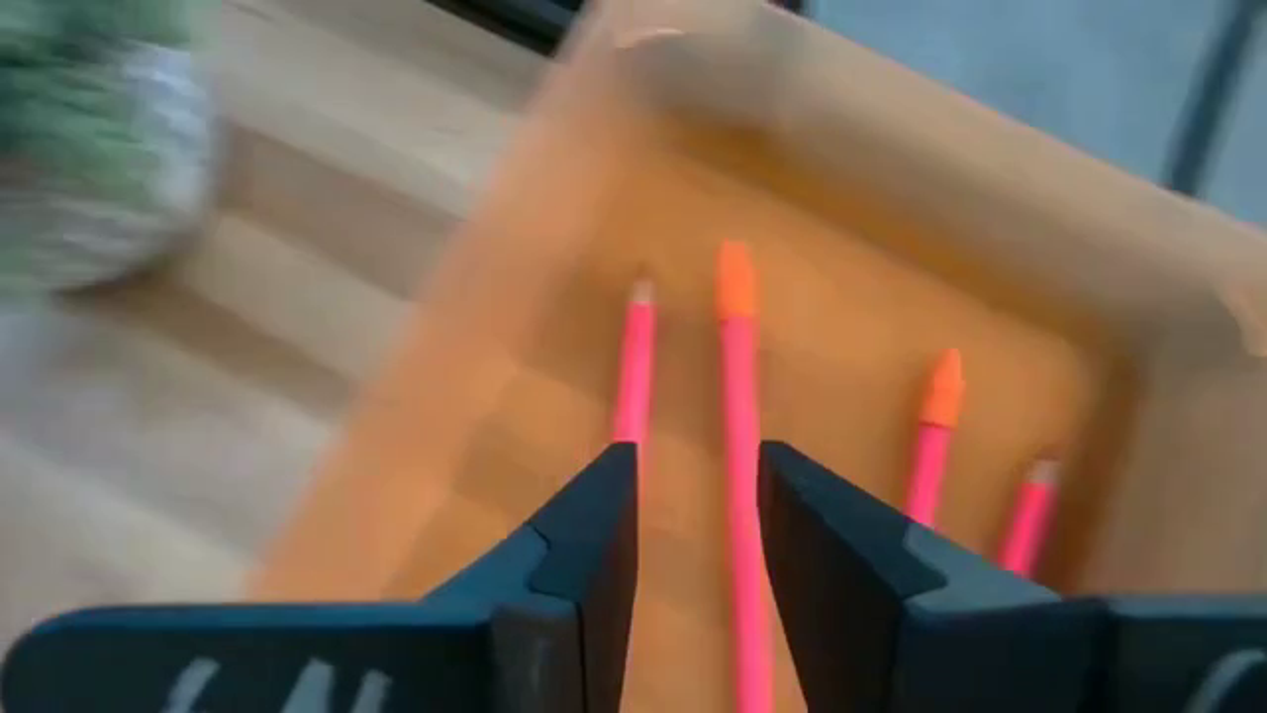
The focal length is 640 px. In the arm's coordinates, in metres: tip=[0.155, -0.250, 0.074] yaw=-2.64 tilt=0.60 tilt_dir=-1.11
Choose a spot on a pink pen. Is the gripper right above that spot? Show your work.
Pink pen: at (737, 278)
Going straight down, the gripper lands at: (672, 488)
Offset right in the picture ≈ 0.019 m
Offset up in the picture ≈ 0.065 m
Picture right, in the arm's axes = (cos(yaw), sin(yaw)) = (cos(-2.64), sin(-2.64)) = (-0.877, -0.481)
Picture up, in the arm's axes = (-sin(yaw), cos(yaw)) = (0.481, -0.877)
Move = offset right · picture right + offset up · picture up = 0.019 · (-0.877, -0.481) + 0.065 · (0.481, -0.877) = (0.015, -0.066) m
Goal = tip + move = (0.155, -0.250) + (0.015, -0.066) = (0.170, -0.316) m
Length of the move = √(0.015² + (-0.066)²) = 0.068 m
Lined up (within 0.02 m)? 0.068 ≥ 0.02, so no
